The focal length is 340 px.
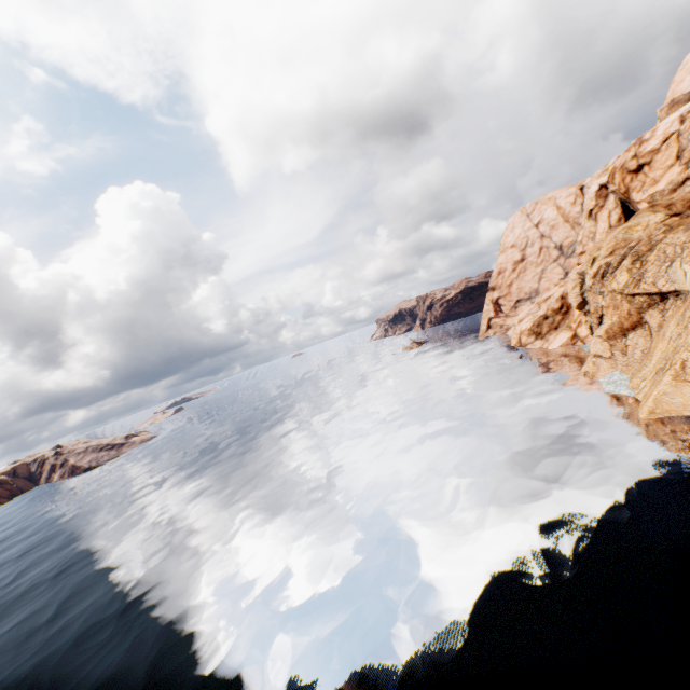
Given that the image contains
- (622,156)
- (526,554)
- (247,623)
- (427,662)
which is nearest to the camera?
(427,662)

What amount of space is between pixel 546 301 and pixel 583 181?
3031 centimetres

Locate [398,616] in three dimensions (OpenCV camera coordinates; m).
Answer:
(2.87, 14.58, 18.55)

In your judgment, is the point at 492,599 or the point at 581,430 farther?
the point at 581,430

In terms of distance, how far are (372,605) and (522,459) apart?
1665 centimetres

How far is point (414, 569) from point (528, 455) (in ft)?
46.5

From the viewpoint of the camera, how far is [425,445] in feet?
124

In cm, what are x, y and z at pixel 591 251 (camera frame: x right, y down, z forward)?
(3372, -1276, 4722)

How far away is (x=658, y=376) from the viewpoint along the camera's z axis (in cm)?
2956

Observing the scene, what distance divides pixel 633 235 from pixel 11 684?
226ft

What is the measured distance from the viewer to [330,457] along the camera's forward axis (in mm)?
44844

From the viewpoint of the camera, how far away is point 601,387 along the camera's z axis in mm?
36094

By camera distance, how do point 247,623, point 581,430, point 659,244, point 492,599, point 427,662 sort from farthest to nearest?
point 659,244 → point 581,430 → point 247,623 → point 492,599 → point 427,662

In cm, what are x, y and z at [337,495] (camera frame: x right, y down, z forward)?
(-69, 1486, 3409)

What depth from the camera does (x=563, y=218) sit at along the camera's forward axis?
250 ft

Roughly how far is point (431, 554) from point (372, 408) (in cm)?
3873

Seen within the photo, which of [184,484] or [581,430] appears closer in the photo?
[581,430]

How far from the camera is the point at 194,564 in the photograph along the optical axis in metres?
31.3

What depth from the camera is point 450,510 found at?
84.0 feet

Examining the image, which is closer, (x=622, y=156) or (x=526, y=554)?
(x=526, y=554)

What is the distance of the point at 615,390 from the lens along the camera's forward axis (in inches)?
1342

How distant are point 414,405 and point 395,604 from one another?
35.1 metres

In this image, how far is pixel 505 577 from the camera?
18.5m
